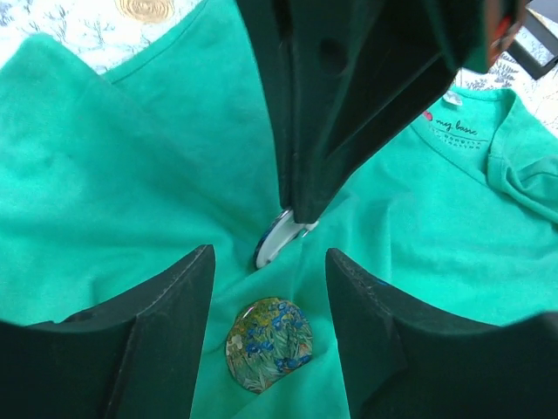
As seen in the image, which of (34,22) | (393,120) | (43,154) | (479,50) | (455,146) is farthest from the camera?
(455,146)

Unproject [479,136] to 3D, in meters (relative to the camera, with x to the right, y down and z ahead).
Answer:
(0.169, -0.062, 0.276)

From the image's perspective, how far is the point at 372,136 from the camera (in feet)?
0.438

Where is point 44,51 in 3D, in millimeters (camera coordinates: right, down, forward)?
(-123, -87, 183)

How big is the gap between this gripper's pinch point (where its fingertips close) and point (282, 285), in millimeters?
26

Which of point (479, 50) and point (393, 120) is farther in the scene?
point (393, 120)

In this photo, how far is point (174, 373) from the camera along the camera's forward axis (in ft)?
0.300

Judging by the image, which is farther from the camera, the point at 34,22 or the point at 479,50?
the point at 34,22

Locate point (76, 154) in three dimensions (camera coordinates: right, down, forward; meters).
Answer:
(-0.100, -0.030, 0.172)

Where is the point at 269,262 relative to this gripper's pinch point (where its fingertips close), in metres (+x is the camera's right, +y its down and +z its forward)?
(0.000, 0.006, 0.013)

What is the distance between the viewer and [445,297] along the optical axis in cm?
20.5

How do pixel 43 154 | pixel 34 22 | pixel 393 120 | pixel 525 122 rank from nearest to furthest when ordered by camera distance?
pixel 393 120, pixel 43 154, pixel 34 22, pixel 525 122

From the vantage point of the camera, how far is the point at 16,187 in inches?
6.21

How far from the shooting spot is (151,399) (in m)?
0.074

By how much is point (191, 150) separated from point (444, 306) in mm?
175

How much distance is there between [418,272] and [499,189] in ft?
0.343

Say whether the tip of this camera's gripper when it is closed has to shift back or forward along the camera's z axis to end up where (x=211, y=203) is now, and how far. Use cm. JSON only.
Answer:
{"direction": "forward", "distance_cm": 3.5}

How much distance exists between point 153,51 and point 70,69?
0.183 feet

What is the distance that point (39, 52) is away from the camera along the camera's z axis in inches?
7.16

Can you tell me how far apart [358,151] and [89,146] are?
0.135m

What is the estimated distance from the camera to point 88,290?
15.5 cm

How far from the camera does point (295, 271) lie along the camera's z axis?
17.2 centimetres

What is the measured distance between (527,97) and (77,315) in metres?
0.397

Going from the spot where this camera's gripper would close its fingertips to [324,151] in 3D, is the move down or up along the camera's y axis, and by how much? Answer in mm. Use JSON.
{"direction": "up", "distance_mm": 39}

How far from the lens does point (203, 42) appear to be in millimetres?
232

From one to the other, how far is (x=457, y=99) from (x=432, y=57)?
21.1cm
